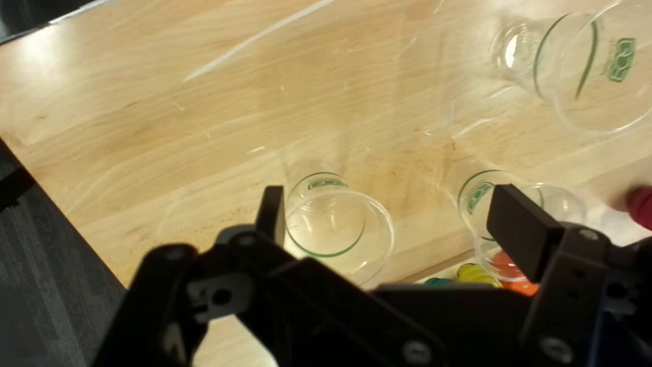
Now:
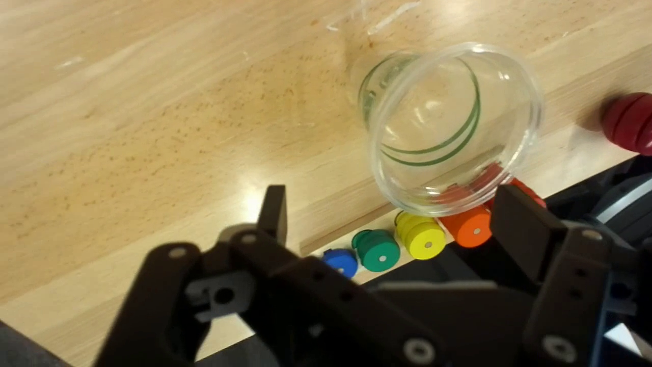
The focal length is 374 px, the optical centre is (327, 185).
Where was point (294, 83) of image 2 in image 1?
[397, 168]
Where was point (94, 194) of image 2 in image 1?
hidden
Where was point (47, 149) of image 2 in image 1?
[225, 203]
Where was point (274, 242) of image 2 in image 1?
on the gripper
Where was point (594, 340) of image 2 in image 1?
on the gripper
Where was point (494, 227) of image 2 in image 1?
on the gripper
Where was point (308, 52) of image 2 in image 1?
[409, 148]
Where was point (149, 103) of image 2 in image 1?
[298, 177]
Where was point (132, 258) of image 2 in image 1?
hidden
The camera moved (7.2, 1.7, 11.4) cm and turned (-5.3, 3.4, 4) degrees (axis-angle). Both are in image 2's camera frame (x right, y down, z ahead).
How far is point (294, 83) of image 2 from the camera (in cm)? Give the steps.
In image 1: (397, 168)
Lens distortion: small
With the camera's turn undone = (397, 168) rotated by (5.3, -3.4, -4) degrees = (372, 129)
Shift in x = 372 − 294 = 78 px
Pixels from centre = 372 − 327 = 45 px
Depth = (focal length × move right − pixels from centre × move ahead) / shift = (374 × 7.2 − 45 × 11.4) / 78 = (2692.8 − 513) / 78 = 2179.8 / 78 = 27.9 cm
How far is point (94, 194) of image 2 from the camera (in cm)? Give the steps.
In image 1: hidden, so can't triangulate
Depth by eye ≈ 28.7 cm
